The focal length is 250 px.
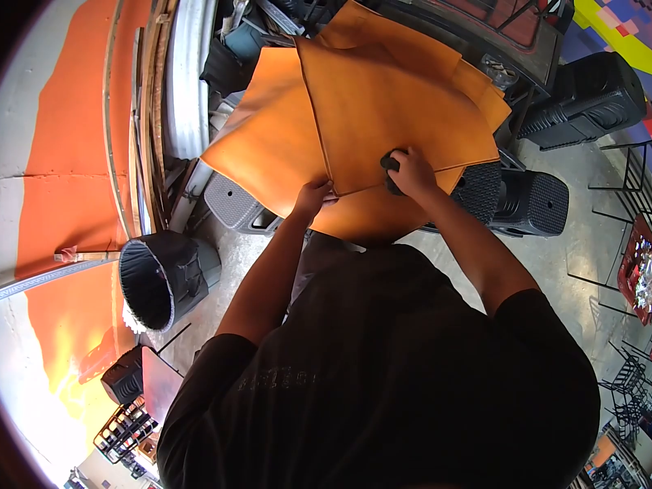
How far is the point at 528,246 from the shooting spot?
4.194 ft

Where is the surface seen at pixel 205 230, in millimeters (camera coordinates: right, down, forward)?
(-907, -102, 1729)

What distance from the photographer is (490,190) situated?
0.631 metres

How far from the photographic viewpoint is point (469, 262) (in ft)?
1.337

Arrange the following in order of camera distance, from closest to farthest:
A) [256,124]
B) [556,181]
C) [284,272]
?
[284,272], [256,124], [556,181]

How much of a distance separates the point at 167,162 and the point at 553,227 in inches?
98.51

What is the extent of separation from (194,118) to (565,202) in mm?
2125

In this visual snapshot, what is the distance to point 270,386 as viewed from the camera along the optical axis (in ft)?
0.667

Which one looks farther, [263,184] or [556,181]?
[556,181]

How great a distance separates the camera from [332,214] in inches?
26.35

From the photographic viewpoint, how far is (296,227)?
54.7cm

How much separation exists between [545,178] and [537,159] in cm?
72.2

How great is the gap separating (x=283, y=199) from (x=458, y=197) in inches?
19.93

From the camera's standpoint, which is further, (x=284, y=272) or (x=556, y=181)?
(x=556, y=181)

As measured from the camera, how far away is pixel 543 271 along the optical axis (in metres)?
1.274

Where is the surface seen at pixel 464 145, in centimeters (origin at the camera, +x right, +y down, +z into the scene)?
(37.6, -27.7, 58.0)

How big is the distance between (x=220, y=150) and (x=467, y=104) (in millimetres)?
763

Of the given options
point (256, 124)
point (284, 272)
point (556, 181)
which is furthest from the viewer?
point (556, 181)

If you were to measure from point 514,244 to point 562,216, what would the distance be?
524 mm

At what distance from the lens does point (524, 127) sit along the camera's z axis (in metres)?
1.125

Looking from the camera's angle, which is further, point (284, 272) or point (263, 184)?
point (263, 184)

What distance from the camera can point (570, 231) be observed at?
120.5cm

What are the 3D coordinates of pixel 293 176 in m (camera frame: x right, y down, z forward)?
(-0.086, -0.177, 0.640)
